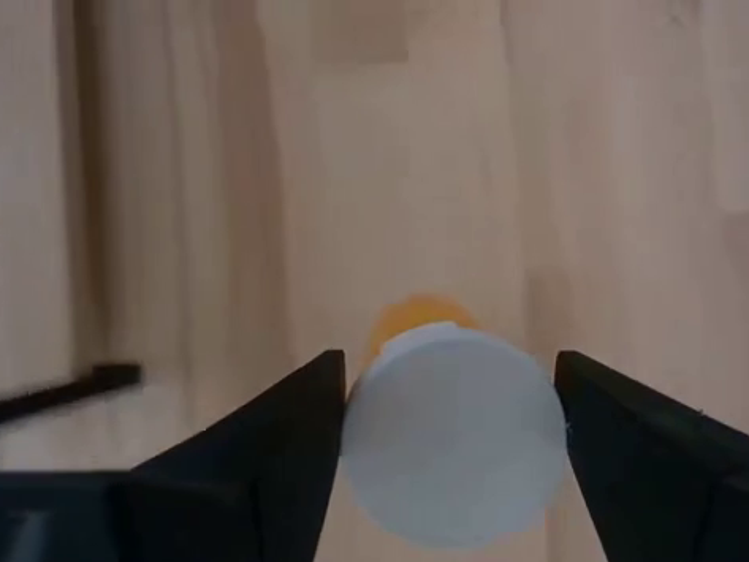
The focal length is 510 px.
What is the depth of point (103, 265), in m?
0.242
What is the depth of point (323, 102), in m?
0.242
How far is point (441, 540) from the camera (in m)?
0.096
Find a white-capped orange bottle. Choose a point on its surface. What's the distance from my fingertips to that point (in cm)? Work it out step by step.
Where the fingertips would meet: pixel (459, 379), depth ≈ 11.0 cm
White-capped orange bottle: pixel (453, 428), depth ≈ 9.2 cm
Forward = object depth - fingertip depth = 9.2 - 11.0 = -1.8 cm
Right of the fingertips ≈ -0.3 cm
Down from the fingertips ≈ 0.6 cm
Straight-line distance = √(forward² + right² + down²) = √((-1.8)² + (-0.3)² + 0.6²) = 1.9 cm
